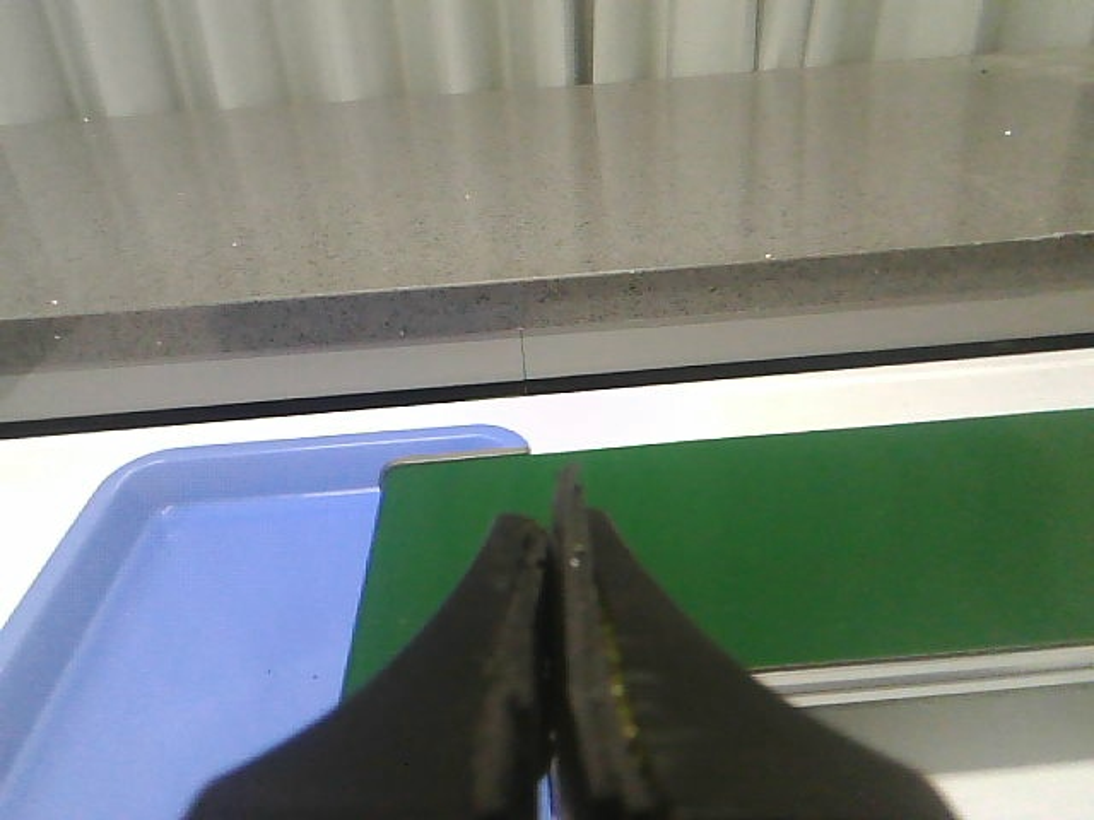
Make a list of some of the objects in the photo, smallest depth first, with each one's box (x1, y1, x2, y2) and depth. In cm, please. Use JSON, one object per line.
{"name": "green board", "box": [345, 410, 1094, 692], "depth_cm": 37.0}
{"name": "blue tray", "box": [0, 427, 526, 820], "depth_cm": 45.1}

